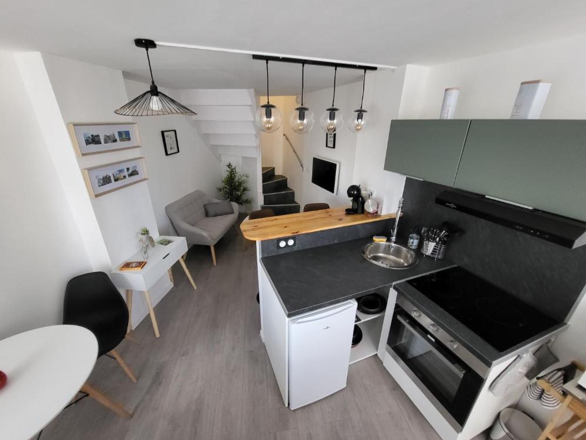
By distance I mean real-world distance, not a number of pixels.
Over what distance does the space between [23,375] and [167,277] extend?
5.82 ft

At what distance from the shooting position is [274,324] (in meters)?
1.73

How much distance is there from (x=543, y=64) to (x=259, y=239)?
1.98 meters

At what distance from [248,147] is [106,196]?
2.88 m

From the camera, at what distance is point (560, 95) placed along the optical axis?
4.05 ft

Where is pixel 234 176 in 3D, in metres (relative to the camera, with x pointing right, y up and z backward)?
(-1.22, 0.90, -4.88)

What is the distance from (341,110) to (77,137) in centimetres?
283

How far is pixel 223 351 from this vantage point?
2.19 m

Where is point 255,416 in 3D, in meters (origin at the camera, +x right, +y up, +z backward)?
(-0.27, -1.43, -1.70)

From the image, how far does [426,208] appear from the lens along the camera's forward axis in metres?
2.08

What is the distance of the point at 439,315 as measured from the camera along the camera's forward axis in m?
1.42

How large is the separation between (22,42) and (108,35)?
1.91 ft

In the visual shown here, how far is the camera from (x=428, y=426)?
165 centimetres

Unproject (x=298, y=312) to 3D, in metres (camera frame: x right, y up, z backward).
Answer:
(0.04, -0.56, -1.42)

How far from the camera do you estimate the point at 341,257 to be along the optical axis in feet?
6.49

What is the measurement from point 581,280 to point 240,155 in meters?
4.70

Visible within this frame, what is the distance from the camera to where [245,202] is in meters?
5.09

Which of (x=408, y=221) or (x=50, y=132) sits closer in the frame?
(x=50, y=132)

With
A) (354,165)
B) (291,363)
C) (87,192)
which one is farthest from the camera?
(354,165)

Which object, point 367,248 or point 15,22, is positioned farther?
point 367,248

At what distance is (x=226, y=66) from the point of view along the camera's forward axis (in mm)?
1922

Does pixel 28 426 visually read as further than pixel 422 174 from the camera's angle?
No

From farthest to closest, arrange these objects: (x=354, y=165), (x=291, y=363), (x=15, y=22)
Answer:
(x=354, y=165), (x=291, y=363), (x=15, y=22)
